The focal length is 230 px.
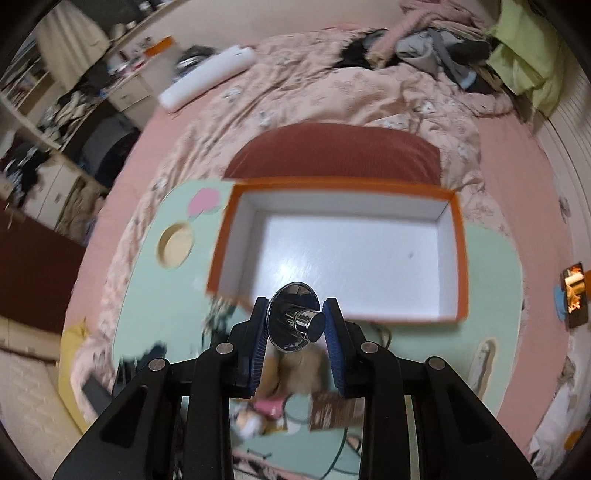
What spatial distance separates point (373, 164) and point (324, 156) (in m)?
0.06

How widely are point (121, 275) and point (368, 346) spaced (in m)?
0.66

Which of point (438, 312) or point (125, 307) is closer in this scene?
point (438, 312)

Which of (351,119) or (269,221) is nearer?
(269,221)

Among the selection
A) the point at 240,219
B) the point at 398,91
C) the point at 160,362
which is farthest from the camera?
the point at 398,91

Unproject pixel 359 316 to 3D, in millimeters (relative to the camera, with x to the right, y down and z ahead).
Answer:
(63, 67, 207)

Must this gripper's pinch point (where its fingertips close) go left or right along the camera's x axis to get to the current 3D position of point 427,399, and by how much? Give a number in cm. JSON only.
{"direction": "right", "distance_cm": 4.2}

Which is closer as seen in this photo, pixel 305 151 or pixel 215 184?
pixel 305 151

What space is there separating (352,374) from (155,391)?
6.6 cm

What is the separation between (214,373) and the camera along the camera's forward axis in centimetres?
6.2

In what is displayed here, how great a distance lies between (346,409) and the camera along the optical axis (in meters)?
0.16

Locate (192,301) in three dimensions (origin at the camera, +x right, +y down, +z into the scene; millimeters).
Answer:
(-123, 66, 253)

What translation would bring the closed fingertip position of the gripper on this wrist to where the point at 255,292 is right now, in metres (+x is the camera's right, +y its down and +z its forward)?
(-0.043, 0.011, 0.110)

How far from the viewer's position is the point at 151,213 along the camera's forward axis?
0.54 m

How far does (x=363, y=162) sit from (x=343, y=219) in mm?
78

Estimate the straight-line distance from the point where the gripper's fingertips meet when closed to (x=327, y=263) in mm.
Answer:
110

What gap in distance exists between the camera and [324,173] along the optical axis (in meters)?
0.26

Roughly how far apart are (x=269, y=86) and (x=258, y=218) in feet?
2.01

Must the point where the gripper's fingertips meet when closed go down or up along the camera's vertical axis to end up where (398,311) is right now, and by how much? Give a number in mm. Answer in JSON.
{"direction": "down", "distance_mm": 26}

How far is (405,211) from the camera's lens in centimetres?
21.3

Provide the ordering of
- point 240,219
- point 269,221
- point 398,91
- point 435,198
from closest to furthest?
point 435,198, point 240,219, point 269,221, point 398,91

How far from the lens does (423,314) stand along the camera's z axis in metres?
0.19

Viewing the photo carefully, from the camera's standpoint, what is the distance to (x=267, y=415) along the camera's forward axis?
7.39 inches

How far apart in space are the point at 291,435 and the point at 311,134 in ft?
1.20

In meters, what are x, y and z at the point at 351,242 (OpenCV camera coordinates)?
(0.060, -0.005, 0.234)

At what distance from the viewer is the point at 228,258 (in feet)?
0.72

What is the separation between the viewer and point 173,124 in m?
0.80
